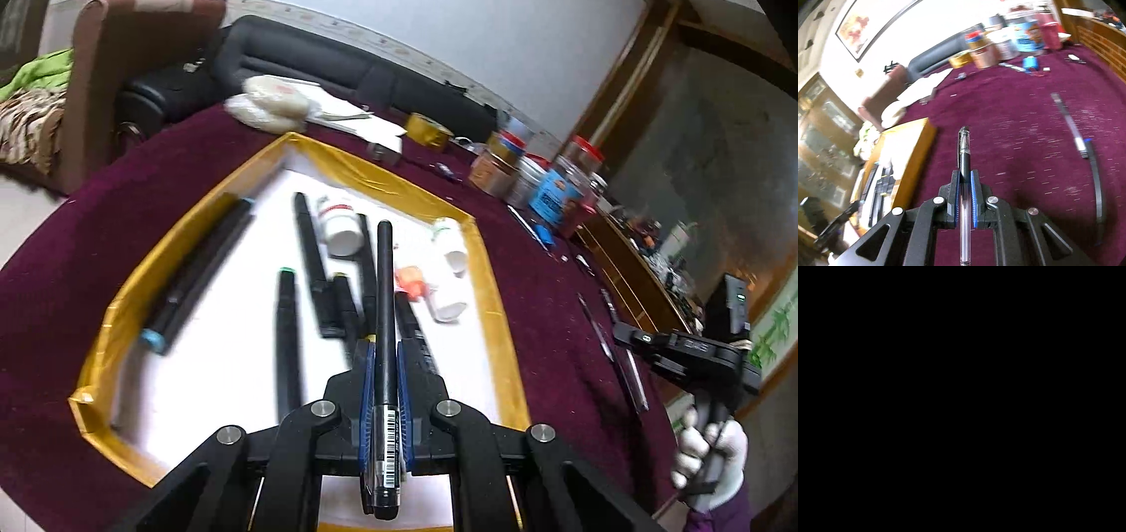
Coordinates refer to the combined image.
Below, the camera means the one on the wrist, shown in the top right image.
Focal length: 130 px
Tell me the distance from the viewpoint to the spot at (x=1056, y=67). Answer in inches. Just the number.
10.1
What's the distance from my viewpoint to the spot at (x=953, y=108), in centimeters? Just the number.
34.8
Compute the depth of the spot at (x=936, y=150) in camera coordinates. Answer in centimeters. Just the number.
27.7
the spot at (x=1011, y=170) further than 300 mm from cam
No
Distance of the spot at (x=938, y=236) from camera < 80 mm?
No
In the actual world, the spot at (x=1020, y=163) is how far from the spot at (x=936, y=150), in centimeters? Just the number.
17.2
